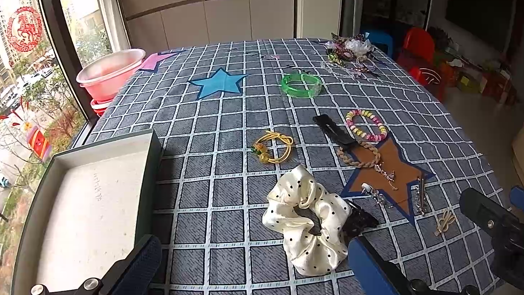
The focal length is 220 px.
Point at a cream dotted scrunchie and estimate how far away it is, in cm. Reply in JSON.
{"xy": [314, 256], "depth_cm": 17.9}
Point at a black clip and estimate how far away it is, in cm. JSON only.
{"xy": [342, 138], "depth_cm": 28.7}
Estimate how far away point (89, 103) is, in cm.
100.8
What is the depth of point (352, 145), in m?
0.28
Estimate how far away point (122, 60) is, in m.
1.00
